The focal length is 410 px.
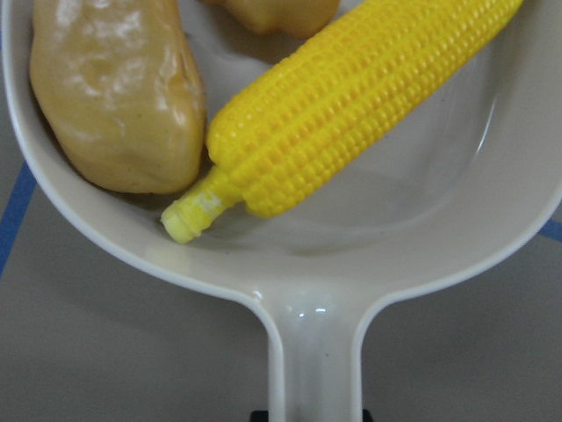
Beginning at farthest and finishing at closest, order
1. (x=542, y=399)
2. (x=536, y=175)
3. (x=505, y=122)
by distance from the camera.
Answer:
(x=542, y=399)
(x=505, y=122)
(x=536, y=175)

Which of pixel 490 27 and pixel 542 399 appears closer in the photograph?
pixel 490 27

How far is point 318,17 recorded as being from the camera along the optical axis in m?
0.18

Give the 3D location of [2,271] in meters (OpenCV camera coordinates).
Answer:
(-0.141, 0.029, 0.206)

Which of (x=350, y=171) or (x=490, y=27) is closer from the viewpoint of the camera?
(x=490, y=27)

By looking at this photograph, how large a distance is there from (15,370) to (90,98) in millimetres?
149

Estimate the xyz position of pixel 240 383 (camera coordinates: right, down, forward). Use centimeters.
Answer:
(-2.1, 8.7, 20.8)

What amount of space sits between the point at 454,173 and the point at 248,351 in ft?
0.45

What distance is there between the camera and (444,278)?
14.2 cm

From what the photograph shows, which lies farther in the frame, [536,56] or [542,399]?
[542,399]

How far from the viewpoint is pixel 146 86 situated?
14.5 cm

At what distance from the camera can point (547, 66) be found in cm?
17.8

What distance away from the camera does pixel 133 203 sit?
173 millimetres

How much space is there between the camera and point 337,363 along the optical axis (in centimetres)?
13.7

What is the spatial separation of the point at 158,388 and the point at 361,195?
0.14m

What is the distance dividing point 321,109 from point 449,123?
0.295ft

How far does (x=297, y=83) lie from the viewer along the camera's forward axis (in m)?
0.15

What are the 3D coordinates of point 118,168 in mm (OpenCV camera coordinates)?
(-60, -17, 151)

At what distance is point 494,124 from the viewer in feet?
0.65

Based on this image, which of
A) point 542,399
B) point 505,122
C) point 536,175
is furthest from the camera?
point 542,399

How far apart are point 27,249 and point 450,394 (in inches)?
9.09

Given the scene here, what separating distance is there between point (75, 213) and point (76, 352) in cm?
10.6

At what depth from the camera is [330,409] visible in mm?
134
